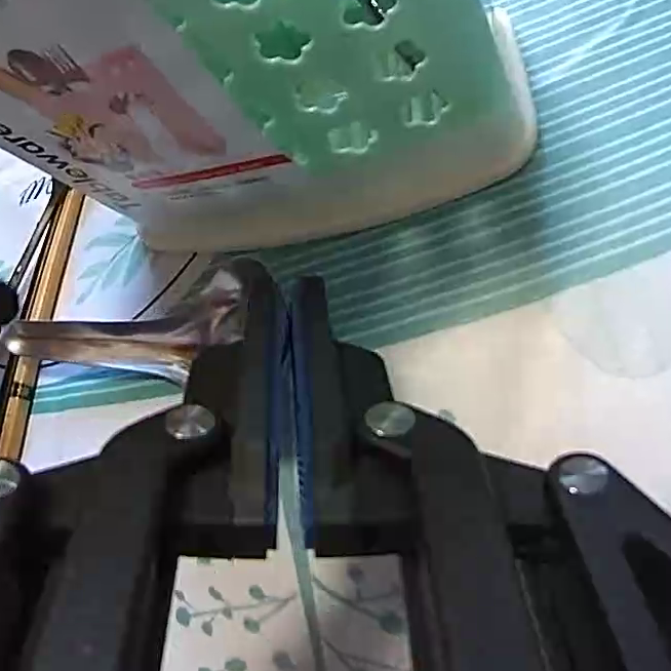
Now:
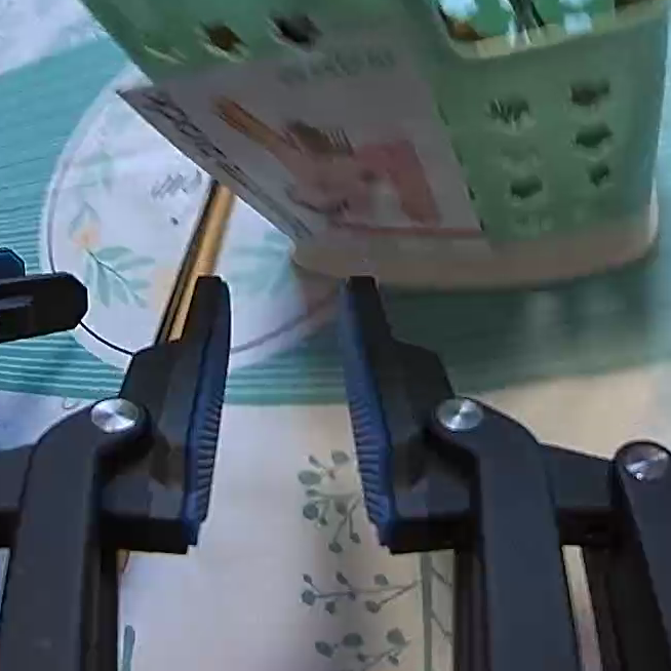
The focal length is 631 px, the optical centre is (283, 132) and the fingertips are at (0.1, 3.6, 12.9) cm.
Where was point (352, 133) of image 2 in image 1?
[73, 51]
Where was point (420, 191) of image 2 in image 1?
[183, 112]
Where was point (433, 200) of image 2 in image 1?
[205, 122]
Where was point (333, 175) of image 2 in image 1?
[87, 112]
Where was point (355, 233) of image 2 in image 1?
[167, 189]
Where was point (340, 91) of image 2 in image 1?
[37, 0]
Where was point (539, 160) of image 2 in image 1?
[311, 47]
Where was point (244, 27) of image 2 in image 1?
out of view
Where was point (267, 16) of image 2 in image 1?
out of view
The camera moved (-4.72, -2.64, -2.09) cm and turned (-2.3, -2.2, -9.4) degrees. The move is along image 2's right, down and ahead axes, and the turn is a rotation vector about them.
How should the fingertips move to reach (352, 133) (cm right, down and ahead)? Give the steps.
In image 1: (73, 51)
Lens distortion: small
Corrected for the turn = (73, 51) rotated by (2.3, 2.2, 9.4) degrees = (116, -5)
Shift in x = 116 - 352 = -236 px
Pixels from centre = 116 - 283 = -167 px
Depth = (focal length * move right - pixels from centre * move ahead) / shift = (631 * (-4.72) - (-167) * (-2.09)) / (-236) = (-2978.32 - 349.03) / (-236) = -3327.35 / (-236) = 14.1 cm
Right of the camera = (x - centre x) * depth / focal length = (352 - 283) * 14.1 / 631 = 1.5 cm
Down from the camera = (y - centre y) * depth / focal length = (133 - 132) * 14.1 / 631 = 0.0 cm
Offset = (right, down, depth) - fingertips = (1.5, 0.0, 14.1) - (0.1, 3.6, 12.9) = (1.4, -3.6, 1.2) cm
Between the fingers? no
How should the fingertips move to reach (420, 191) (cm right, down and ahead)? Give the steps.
In image 1: (183, 112)
Lens distortion: small
Corrected for the turn = (183, 112) rotated by (2.3, 2.2, 9.4) degrees = (214, 73)
Shift in x = 214 - 420 = -206 px
Pixels from centre = 214 - 283 = -69 px
Depth = (focal length * move right - pixels from centre * move ahead) / shift = (631 * (-4.72) - (-69) * (-2.09)) / (-206) = (-2978.32 - 144.21) / (-206) = -3122.53 / (-206) = 15.2 cm
Right of the camera = (x - centre x) * depth / focal length = (420 - 283) * 15.2 / 631 = 3.3 cm
Down from the camera = (y - centre y) * depth / focal length = (191 - 132) * 15.2 / 631 = 1.4 cm
Offset = (right, down, depth) - fingertips = (3.3, 1.4, 15.2) - (0.1, 3.6, 12.9) = (3.2, -2.2, 2.3) cm
Between the fingers? no
